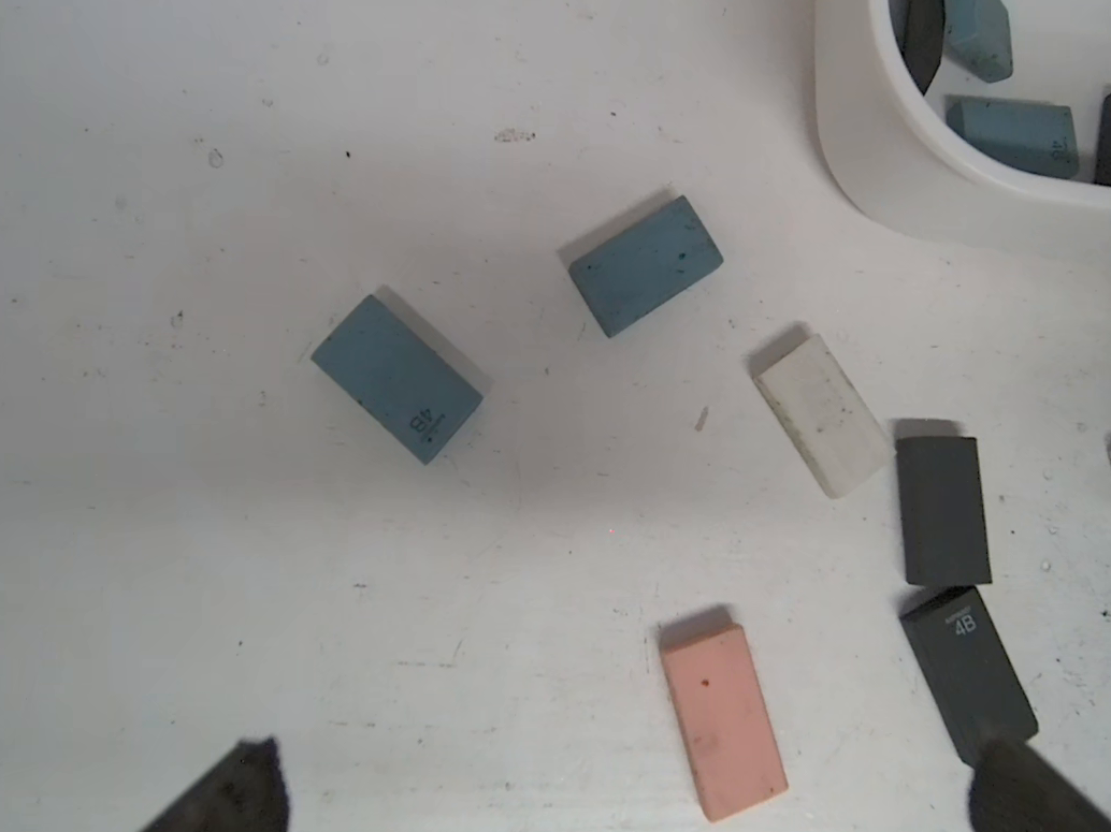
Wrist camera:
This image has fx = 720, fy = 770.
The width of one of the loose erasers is 2.5 centimeters.
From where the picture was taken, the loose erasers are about 20.6 centimeters away.
